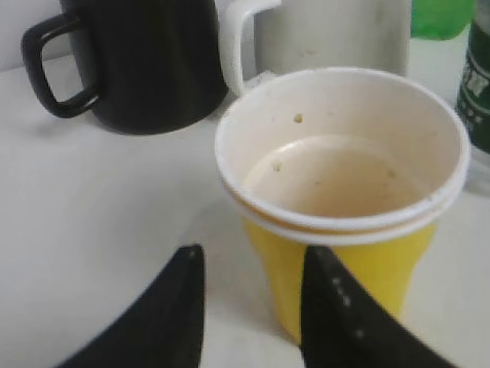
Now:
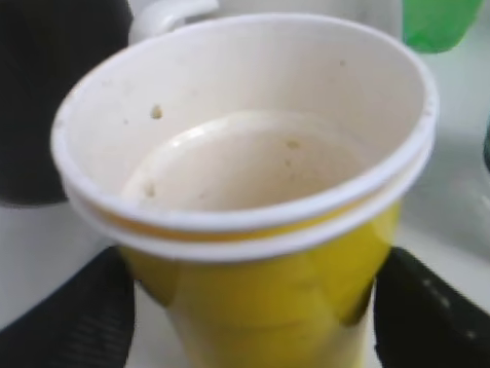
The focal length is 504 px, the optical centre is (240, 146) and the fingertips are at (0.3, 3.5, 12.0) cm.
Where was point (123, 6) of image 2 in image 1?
out of view
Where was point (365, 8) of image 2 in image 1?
[382, 11]
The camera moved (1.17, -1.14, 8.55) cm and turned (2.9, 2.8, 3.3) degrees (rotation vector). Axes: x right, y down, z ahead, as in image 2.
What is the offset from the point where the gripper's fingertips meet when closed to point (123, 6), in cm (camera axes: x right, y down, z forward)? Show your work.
Match in image 1: out of view, so can't triangulate
Depth: about 20.6 cm
Right of the camera = (x - centre x) * depth / focal length = (123 - 240) * 20.6 / 504 = -4.8 cm
Down from the camera = (y - centre y) * depth / focal length = (6 - 146) * 20.6 / 504 = -5.7 cm
Offset = (right, down, depth) - fingertips = (-4.8, -5.7, 20.6) - (0.3, 3.5, 12.0) = (-5.1, -9.2, 8.6) cm
Between the fingers? no
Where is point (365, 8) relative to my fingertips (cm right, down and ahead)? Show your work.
Match in image 1: (382, 11)
Lens distortion: small
Corrected for the turn = (382, 11) rotated by (-2.9, -2.8, -3.3) degrees = (347, 32)
Parallax in y = 32 - 8 = 24 px
Pixels from centre = 32 - 146 = -114 px
Depth = (focal length * move down - pixels from centre * move ahead) / parallax = (504 * (-1.14) - (-114) * 8.55) / 24 = (-574.56 - (-974.7)) / 24 = 400.14 / 24 = 16.7 cm
Right of the camera = (x - centre x) * depth / focal length = (365 - 240) * 16.7 / 504 = 4.1 cm
Down from the camera = (y - centre y) * depth / focal length = (8 - 146) * 16.7 / 504 = -4.6 cm
Offset = (right, down, depth) - fingertips = (4.1, -4.6, 16.7) - (0.3, 3.5, 12.0) = (3.8, -8.1, 4.7) cm
Between the fingers? no
